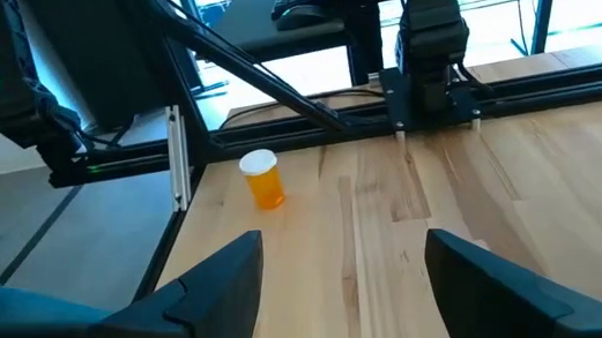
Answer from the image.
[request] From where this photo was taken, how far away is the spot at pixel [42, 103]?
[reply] 563 mm
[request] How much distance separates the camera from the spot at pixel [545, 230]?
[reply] 358 mm
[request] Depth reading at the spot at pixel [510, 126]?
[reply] 502 mm
